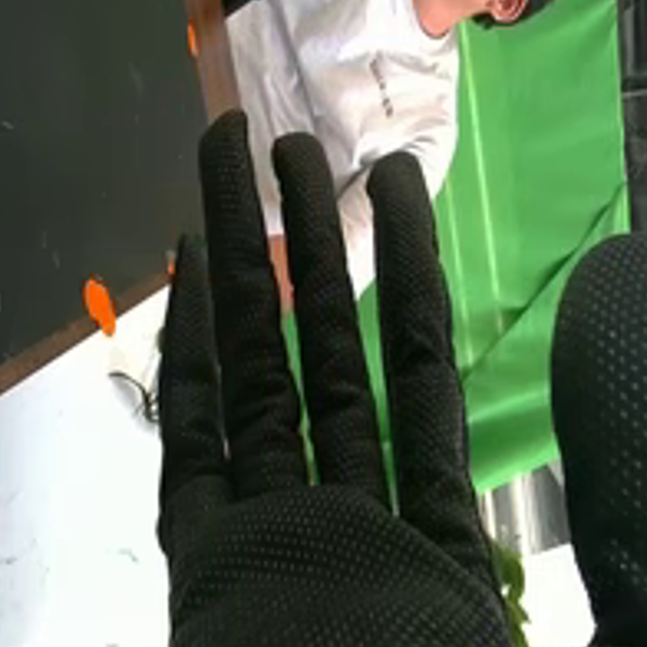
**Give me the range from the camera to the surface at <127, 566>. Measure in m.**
About 0.201 m.

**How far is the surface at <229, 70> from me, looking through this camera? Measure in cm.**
About 49.4 cm.

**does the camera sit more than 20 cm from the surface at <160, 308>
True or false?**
True.

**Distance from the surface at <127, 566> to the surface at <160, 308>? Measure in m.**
About 0.104 m.

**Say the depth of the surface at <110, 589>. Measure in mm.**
About 188 mm.

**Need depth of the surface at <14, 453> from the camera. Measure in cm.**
About 15.1 cm.

